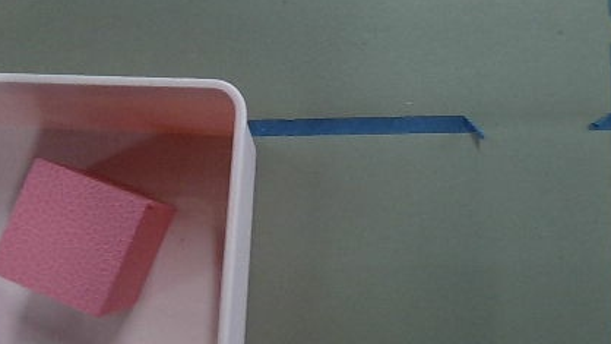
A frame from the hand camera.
Measured across, the red block at column 81, row 239 comes to 78 mm.
The estimated depth of the red block at column 81, row 239 from the camera is 334 mm.
